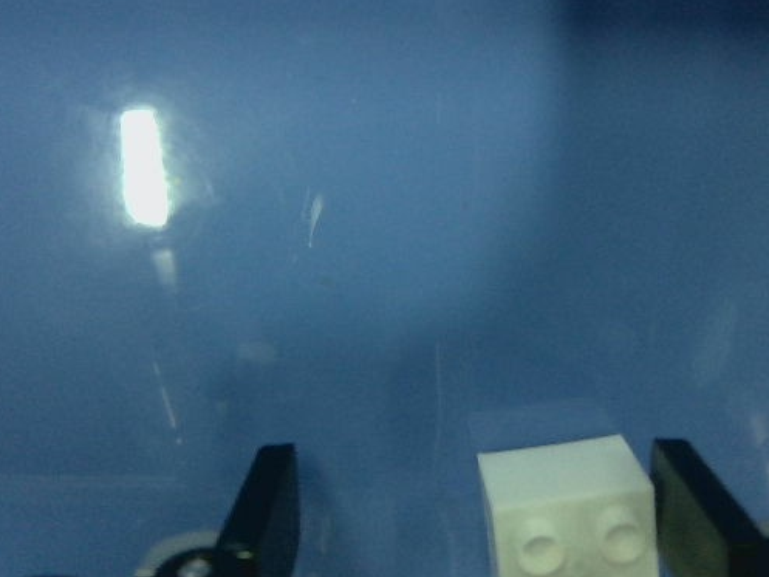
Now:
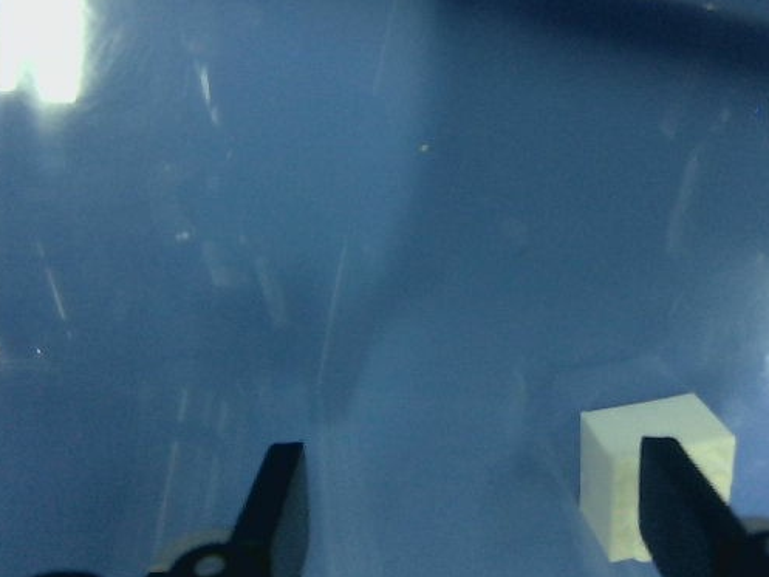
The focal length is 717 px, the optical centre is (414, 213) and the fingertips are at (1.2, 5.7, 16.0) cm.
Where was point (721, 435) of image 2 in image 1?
[635, 484]
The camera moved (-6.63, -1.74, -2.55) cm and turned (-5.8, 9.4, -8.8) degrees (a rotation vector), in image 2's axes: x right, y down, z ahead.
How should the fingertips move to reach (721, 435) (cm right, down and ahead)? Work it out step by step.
Match in image 1: (635, 484)
Lens distortion: small
Corrected for the turn = (635, 484) rotated by (5.8, -9.4, 8.8) degrees = (471, 417)
Parallax in x = 471 - 721 = -250 px
Pixels from centre = 471 - 414 = 57 px
Depth = (focal length · move right - pixels from centre · move ahead) / parallax = (717 · (-6.63) - 57 · (-2.55)) / (-250) = (-4753.71 - (-145.35)) / (-250) = -4608.36 / (-250) = 18.4 cm
Right of the camera = (x - centre x) · depth / focal length = (721 - 414) · 18.4 / 717 = 7.9 cm
Down from the camera = (y - centre y) · depth / focal length = (435 - 213) · 18.4 / 717 = 5.7 cm
Offset = (right, down, depth) - fingertips = (7.9, 5.7, 18.4) - (1.2, 5.7, 16.0) = (6.7, 0.0, 2.4) cm
Would closing now pinch that exact spot? no
